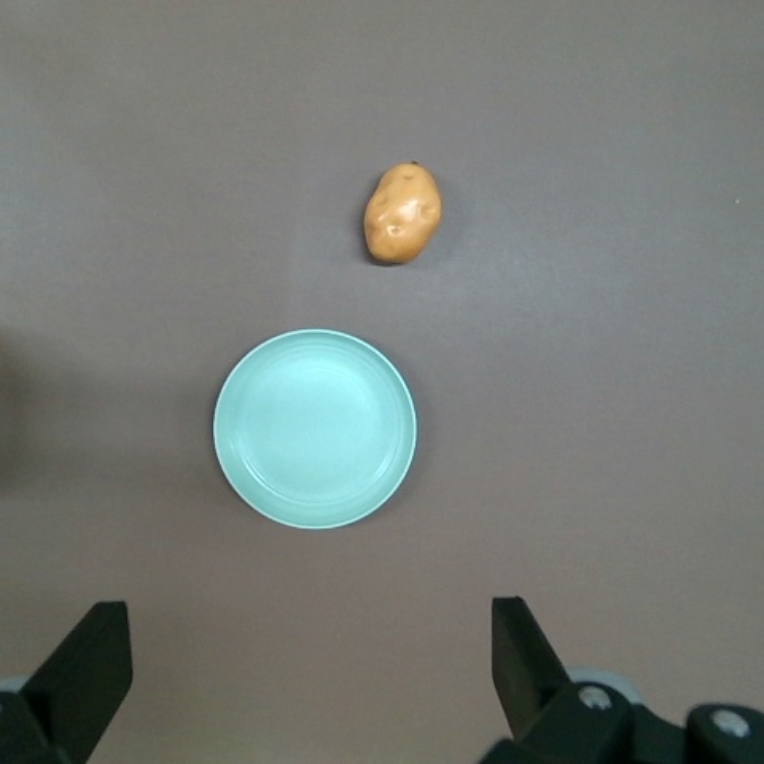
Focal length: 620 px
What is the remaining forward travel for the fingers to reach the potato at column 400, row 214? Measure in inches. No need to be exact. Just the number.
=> 16
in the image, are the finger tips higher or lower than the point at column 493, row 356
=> lower
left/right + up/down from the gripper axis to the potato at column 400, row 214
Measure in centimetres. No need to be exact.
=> 5 to the right and 15 up
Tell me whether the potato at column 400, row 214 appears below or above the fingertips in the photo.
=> above
